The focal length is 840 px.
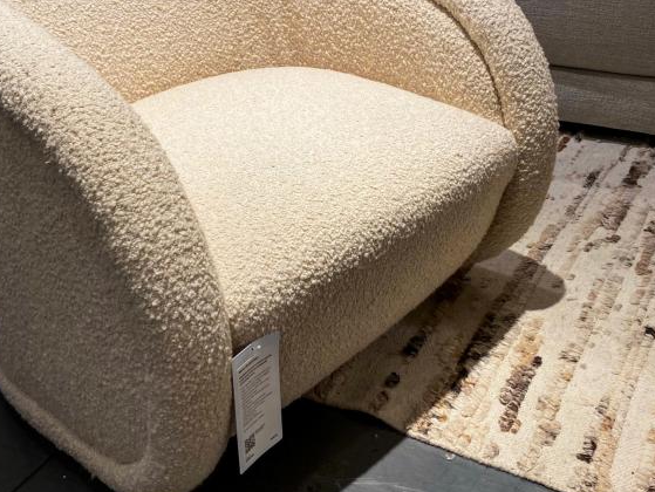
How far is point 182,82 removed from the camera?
1.22 m

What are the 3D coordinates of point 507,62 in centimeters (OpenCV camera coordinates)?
(24, -24, 109)

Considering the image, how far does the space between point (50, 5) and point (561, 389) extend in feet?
2.77

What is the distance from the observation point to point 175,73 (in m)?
1.20

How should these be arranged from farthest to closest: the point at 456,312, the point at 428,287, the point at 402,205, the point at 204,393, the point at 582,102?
the point at 582,102 > the point at 456,312 > the point at 428,287 > the point at 402,205 > the point at 204,393

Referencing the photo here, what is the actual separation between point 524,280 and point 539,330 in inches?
5.6

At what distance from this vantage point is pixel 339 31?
120cm

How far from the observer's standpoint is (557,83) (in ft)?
6.25

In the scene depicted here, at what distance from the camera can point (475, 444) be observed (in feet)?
3.50

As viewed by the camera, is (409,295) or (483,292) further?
(483,292)

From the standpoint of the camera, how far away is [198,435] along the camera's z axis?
803 millimetres

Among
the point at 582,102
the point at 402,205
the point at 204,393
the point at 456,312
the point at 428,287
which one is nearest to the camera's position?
the point at 204,393

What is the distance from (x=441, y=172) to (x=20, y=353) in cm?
53

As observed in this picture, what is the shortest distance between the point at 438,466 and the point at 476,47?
0.54 m

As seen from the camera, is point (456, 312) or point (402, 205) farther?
point (456, 312)

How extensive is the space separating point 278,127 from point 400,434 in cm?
42

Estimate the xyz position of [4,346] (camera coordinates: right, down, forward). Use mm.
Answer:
(-387, 119, 1015)

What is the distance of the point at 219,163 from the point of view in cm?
94

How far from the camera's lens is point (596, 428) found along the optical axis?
1088mm

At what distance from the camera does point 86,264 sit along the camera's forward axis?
0.75 meters

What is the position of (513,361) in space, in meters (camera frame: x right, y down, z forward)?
(0.26, 0.16, 1.21)

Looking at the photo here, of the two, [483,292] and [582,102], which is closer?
[483,292]

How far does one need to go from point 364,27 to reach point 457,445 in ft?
1.89
